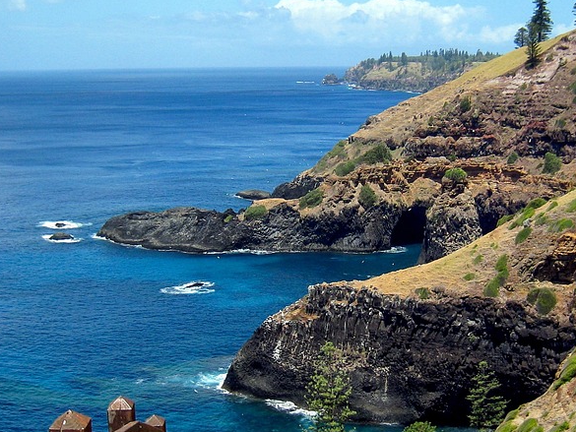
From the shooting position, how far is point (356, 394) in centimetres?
5649

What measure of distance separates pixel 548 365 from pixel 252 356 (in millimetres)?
21313

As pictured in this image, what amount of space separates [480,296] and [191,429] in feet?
73.7

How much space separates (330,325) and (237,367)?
7.38 meters

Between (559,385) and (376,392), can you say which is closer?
(559,385)

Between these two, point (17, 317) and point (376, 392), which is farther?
point (17, 317)

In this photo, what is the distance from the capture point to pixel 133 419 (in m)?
7.93

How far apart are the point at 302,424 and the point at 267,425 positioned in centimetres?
247

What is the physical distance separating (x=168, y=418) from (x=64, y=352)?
14512mm

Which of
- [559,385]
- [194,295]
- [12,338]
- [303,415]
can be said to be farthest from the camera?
[194,295]

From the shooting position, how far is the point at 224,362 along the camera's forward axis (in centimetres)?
6262

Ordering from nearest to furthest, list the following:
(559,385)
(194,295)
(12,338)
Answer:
(559,385) → (12,338) → (194,295)

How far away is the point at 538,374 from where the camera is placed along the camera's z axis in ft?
183

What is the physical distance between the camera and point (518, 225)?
211ft

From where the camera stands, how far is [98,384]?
2258 inches

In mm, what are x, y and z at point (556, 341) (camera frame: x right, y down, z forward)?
(19136, 8986, 55530)

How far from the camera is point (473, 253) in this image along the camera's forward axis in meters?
63.0

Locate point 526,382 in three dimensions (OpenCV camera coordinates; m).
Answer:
(17.06, 11.92, 56.02)

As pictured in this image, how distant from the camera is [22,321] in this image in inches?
2781

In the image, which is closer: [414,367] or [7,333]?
[414,367]

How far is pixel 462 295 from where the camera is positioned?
58.0 metres

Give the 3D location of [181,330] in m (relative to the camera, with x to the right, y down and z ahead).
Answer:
(-9.00, 9.79, 69.27)

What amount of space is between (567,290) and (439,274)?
971 cm
